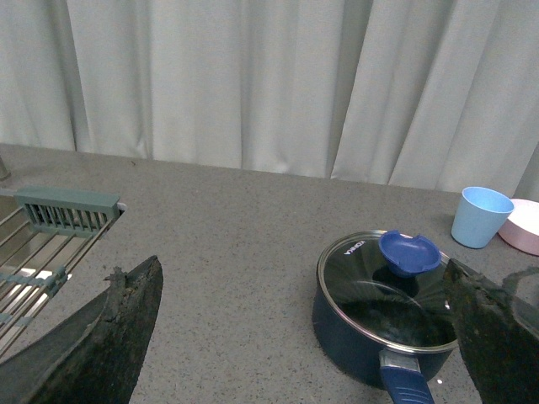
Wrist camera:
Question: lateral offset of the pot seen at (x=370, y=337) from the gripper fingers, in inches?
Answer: Right by 3.3 inches

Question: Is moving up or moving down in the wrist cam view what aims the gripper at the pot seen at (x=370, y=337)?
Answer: Down

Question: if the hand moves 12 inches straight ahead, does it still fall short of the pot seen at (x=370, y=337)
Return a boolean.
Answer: False

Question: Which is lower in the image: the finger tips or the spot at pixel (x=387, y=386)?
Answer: The spot at pixel (x=387, y=386)

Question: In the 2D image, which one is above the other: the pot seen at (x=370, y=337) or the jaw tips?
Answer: The jaw tips

